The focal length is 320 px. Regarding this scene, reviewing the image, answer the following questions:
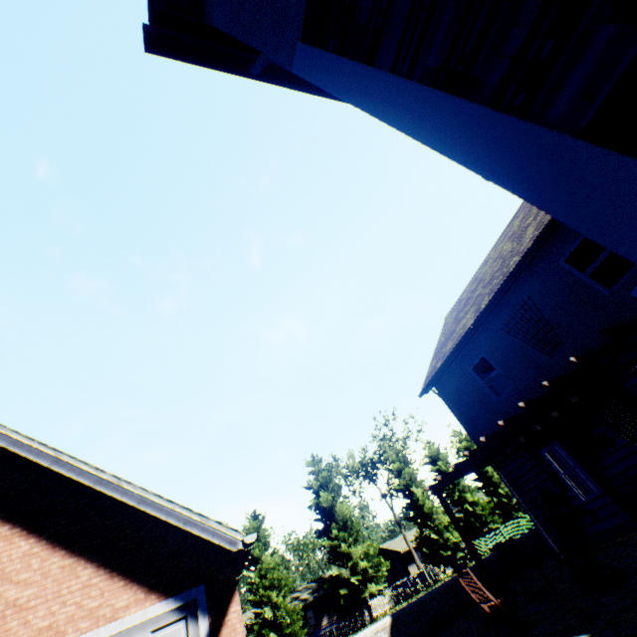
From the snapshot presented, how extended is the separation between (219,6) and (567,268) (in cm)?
1046

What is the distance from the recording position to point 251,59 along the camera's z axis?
4.17 m

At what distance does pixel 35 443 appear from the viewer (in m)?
6.88

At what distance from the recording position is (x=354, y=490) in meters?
51.1

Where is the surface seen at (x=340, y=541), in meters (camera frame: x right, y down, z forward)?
(2.00, 19.97, 28.47)

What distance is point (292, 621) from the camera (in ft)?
77.5

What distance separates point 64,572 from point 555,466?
12.9m

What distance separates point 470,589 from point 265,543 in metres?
26.4

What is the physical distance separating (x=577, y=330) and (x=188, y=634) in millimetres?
11766

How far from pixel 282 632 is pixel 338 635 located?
526 centimetres

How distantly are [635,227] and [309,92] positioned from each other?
5.26 meters

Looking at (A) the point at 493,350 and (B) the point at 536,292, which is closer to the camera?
(B) the point at 536,292

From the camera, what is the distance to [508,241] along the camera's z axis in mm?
13656

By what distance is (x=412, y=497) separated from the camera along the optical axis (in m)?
34.2

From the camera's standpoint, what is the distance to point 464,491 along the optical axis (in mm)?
36969

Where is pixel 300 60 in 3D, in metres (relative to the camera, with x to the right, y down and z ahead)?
(-0.09, -1.29, 1.60)

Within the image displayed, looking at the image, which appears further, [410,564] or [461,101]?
[410,564]

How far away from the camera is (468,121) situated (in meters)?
0.79

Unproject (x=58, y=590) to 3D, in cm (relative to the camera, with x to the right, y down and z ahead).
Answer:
(-472, 493, 577)

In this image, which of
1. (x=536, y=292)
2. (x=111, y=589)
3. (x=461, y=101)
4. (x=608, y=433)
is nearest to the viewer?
(x=461, y=101)

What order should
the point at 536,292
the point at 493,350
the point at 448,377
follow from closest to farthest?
the point at 536,292, the point at 493,350, the point at 448,377

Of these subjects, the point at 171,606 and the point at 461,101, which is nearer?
the point at 461,101

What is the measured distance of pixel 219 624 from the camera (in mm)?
5961
